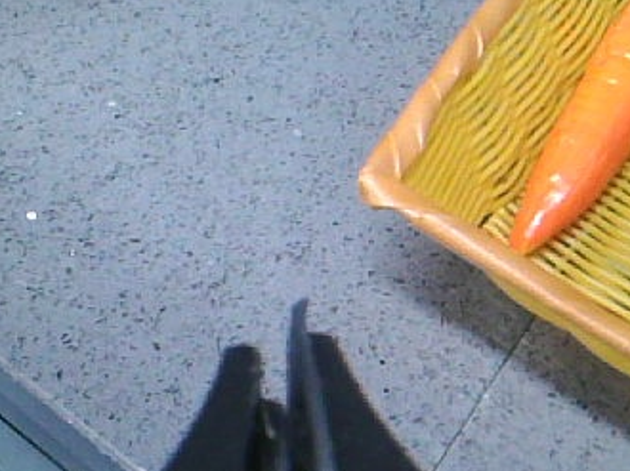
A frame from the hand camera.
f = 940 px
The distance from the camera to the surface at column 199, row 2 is 0.429 metres.
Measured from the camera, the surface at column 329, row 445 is 0.089 metres away.
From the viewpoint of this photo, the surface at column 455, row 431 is 0.331 metres away.
